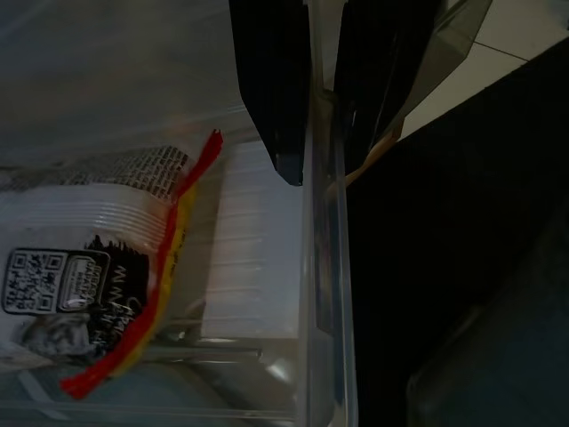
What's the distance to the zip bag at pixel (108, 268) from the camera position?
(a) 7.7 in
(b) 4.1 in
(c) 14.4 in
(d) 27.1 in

(b)

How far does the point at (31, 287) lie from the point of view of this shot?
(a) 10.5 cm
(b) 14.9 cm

(a)

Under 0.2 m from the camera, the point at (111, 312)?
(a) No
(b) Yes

(b)

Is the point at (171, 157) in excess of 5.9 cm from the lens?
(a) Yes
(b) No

(a)

